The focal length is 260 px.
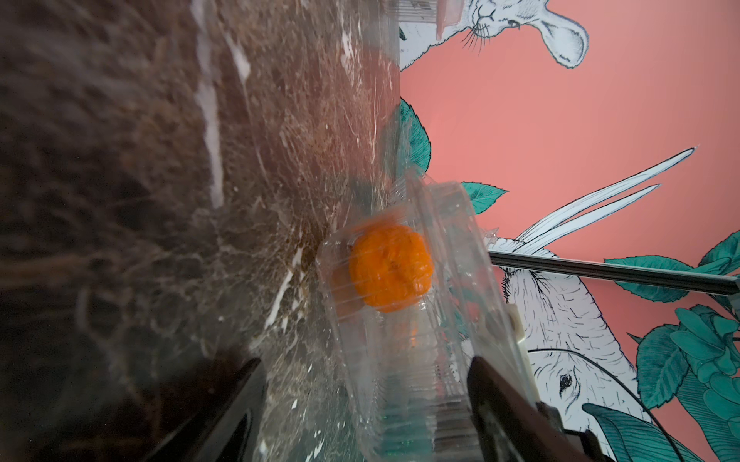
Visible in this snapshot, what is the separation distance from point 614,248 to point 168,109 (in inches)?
41.36

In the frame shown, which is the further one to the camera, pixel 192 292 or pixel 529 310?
pixel 529 310

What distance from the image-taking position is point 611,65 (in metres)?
0.402

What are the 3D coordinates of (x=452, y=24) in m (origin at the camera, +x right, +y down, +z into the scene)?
(0.131, -0.275, 0.381)

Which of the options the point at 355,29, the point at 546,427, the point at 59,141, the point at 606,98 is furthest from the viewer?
the point at 606,98

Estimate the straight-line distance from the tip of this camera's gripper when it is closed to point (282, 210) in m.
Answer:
0.068

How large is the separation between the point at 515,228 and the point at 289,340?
801 mm

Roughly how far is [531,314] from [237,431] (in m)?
0.925

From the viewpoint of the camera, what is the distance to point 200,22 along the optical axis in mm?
66

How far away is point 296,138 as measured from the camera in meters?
0.119

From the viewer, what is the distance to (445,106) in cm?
50.2

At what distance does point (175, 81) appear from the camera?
0.061m

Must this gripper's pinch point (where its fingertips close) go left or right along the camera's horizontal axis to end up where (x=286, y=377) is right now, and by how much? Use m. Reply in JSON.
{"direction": "left", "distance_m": 0.039}

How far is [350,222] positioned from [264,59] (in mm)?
138

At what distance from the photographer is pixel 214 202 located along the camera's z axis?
76mm

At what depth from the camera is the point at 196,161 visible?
68 millimetres

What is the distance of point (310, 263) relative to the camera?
0.146m

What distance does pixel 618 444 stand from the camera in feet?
2.050

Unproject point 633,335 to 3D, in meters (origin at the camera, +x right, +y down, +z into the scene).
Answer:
(0.770, 0.299, 0.739)

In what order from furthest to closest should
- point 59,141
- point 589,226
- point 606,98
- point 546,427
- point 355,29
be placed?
point 589,226
point 606,98
point 355,29
point 546,427
point 59,141

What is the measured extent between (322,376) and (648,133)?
0.679 m

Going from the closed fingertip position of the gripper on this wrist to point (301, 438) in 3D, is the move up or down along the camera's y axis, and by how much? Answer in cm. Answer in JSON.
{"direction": "down", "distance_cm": 7.2}

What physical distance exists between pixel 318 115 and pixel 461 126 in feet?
1.553

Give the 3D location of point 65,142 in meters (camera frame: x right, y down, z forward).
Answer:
(-0.050, -0.013, 0.044)

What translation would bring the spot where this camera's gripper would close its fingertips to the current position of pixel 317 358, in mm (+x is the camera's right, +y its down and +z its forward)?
(-31, 33, 76)

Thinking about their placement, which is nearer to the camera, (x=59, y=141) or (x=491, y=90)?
(x=59, y=141)

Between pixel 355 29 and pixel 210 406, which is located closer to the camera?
pixel 210 406
